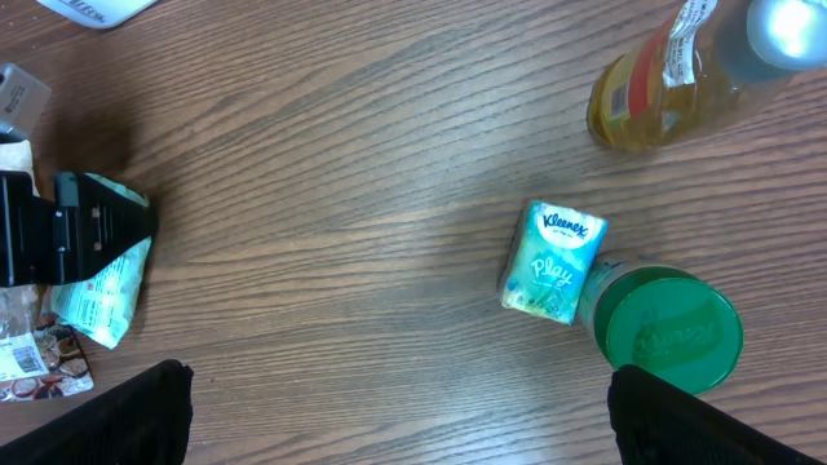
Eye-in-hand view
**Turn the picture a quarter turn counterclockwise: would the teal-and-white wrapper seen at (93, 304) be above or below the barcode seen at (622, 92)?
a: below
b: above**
a: below

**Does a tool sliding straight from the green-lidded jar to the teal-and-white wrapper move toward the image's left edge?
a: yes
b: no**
a: yes

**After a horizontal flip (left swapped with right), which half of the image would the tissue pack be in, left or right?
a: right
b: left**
b: left

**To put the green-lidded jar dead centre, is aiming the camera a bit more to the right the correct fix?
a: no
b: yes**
b: yes

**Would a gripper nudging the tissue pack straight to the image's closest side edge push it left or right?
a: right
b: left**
a: right

